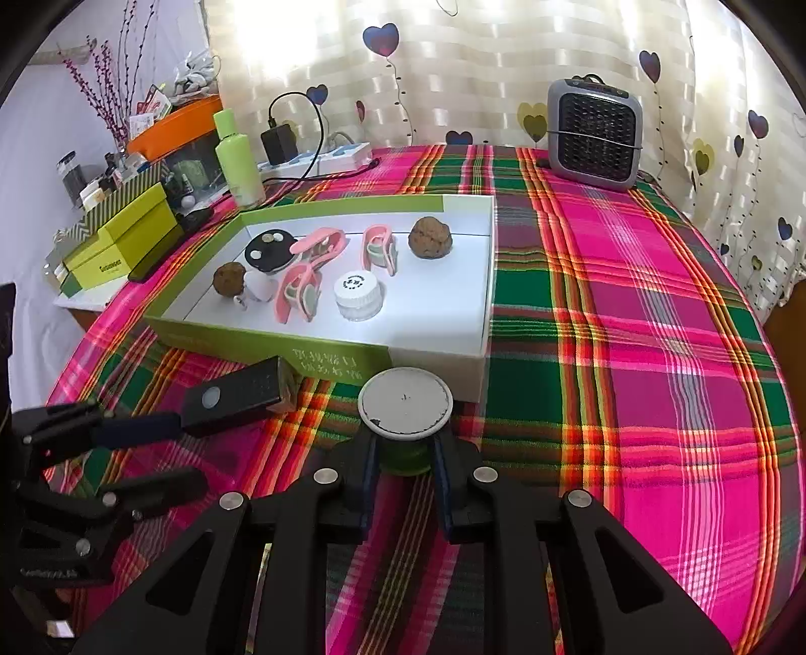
- What distance is the flat white lid at column 404, row 401 from the camera at (centimetres)? Round it.
- I'd say 11 cm.
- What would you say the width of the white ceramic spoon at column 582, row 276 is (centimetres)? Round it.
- I can't answer that: there isn't a white ceramic spoon in the photo.
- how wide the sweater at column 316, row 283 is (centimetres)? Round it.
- I don't see any sweater in this image.
